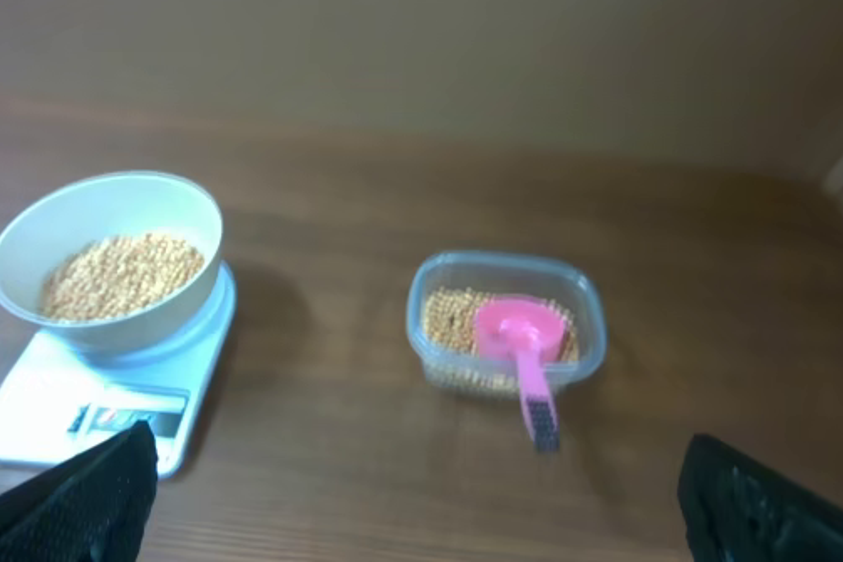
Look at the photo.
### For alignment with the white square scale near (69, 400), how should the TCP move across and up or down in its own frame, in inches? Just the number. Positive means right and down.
-10.8, 7.9

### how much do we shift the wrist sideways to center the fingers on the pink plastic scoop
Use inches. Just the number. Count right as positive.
3.3

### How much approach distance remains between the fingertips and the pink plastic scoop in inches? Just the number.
13.2

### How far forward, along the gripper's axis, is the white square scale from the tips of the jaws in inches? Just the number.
10.3

